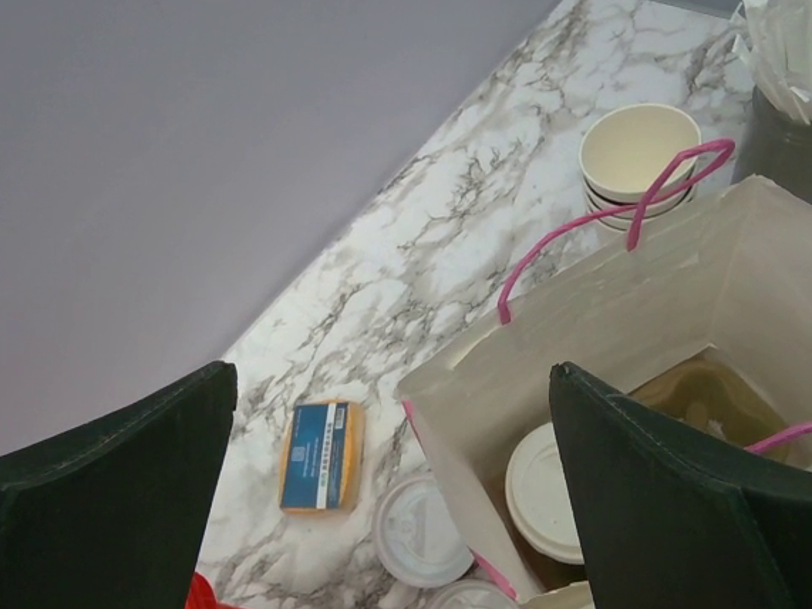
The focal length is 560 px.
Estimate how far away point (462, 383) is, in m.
0.302
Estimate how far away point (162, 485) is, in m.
0.106
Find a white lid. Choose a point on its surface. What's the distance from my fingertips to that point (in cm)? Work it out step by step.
Where the fingertips would meet: pixel (390, 374), depth ≈ 14.9 cm
White lid: pixel (418, 542), depth ≈ 47.9 cm
Forward = object depth − fingertip depth = 47.9 − 14.9 = 33.0 cm
Right of the fingertips ≈ 1.0 cm
Down from the fingertips ≈ 18.7 cm
Straight-line distance = √(forward² + right² + down²) = √(33.0² + 1.0² + 18.7²) = 37.9 cm
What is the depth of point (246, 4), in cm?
48.1
